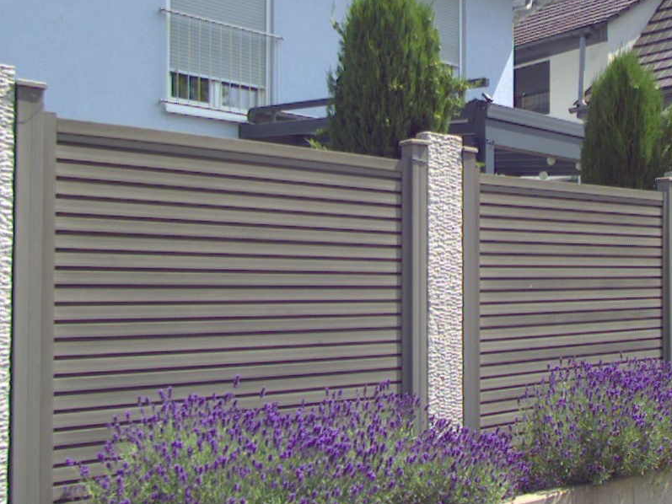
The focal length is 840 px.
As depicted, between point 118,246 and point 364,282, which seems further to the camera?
point 364,282

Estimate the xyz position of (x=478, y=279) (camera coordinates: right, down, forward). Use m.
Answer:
(0.77, 0.14, 4.49)

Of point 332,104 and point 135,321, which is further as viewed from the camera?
point 332,104

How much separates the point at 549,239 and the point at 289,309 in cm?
184

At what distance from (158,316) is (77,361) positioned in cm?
37

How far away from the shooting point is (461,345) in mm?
4408

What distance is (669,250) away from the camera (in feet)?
18.4

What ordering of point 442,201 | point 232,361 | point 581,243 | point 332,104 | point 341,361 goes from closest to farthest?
point 232,361
point 341,361
point 442,201
point 332,104
point 581,243

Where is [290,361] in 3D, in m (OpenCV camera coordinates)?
(-0.20, 0.48, 3.82)

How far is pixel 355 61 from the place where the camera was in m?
4.48

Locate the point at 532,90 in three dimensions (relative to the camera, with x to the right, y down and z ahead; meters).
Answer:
(4.05, -3.20, 17.06)

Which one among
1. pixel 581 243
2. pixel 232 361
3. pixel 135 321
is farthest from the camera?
pixel 581 243

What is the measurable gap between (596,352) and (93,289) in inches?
126

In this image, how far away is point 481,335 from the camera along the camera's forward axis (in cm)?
452

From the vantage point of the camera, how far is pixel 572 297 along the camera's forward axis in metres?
5.02

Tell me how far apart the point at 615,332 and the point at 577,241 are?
0.65 metres

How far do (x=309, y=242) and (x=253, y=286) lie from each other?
357 mm

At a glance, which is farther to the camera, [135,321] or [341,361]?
[341,361]

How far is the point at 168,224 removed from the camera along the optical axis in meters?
3.51

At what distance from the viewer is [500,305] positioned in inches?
182

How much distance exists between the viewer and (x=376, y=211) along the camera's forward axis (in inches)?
163

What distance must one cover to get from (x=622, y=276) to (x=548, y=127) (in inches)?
81.7

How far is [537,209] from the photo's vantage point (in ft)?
15.8
